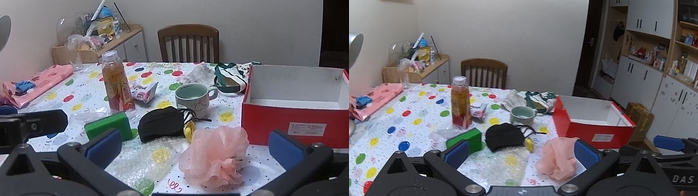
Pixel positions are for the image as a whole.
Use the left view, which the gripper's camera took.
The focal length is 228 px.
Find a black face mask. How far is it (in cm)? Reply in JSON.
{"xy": [162, 122], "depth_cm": 53.1}
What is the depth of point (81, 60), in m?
1.03
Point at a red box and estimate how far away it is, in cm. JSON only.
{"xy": [301, 122], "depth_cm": 41.4}
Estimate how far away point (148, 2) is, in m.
1.53
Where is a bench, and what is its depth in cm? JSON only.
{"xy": [49, 95], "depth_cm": 79.1}
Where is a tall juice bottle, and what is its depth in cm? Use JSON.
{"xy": [115, 83], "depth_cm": 59.0}
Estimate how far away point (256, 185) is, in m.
0.38
